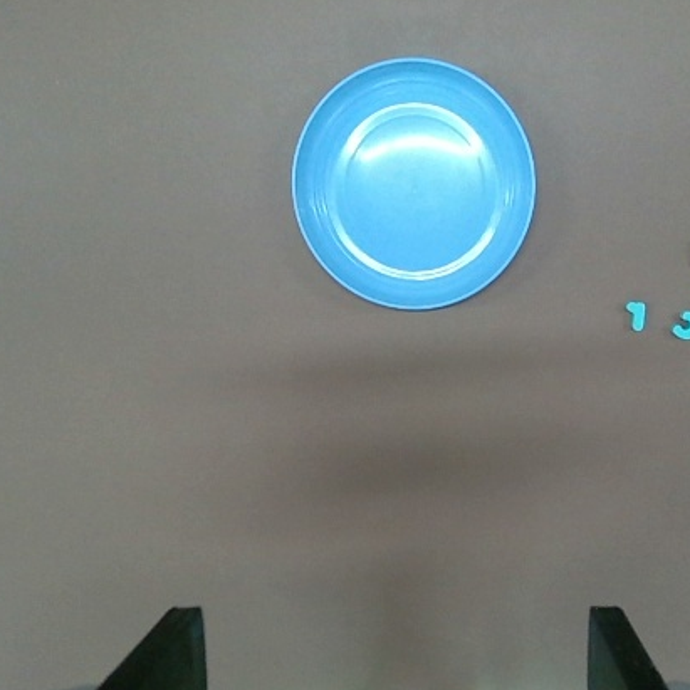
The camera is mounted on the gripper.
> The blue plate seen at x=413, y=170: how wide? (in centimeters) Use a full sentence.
For the blue plate seen at x=413, y=170, the width is 19.7 cm.
